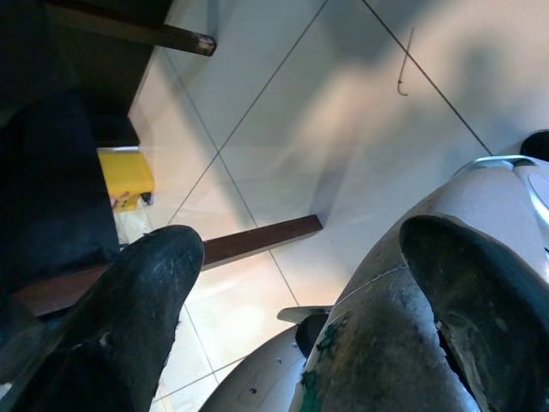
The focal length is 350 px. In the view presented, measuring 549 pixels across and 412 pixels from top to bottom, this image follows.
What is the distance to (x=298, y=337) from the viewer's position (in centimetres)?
40.1

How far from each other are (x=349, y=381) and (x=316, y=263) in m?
0.794

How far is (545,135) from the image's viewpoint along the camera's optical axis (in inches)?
21.03

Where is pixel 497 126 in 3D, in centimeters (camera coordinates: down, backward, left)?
(-12.4, -57.8, -37.5)

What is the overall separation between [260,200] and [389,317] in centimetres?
89.7

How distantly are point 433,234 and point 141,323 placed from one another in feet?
0.238

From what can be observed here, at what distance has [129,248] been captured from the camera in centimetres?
8.1

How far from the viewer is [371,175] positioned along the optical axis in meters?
0.746

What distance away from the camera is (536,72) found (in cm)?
53.4

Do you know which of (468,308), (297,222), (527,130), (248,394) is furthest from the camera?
(297,222)

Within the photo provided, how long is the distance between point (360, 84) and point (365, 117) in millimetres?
69

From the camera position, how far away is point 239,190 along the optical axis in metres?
1.063

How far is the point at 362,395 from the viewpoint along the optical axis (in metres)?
0.093

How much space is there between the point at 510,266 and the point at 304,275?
34.09 inches

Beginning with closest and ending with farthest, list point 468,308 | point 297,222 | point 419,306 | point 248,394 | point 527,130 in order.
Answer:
1. point 468,308
2. point 419,306
3. point 248,394
4. point 527,130
5. point 297,222

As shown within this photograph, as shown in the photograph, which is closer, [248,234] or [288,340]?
[288,340]

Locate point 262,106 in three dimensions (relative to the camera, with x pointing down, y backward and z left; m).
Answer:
(-0.255, -0.945, 0.029)

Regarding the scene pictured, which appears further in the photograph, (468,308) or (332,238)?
(332,238)

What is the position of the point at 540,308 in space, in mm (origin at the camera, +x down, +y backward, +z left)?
(19, -60, -46)

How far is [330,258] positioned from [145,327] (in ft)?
2.643

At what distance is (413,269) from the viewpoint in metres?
0.099

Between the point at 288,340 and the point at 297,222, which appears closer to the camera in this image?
the point at 288,340

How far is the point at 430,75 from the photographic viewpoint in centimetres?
63.8
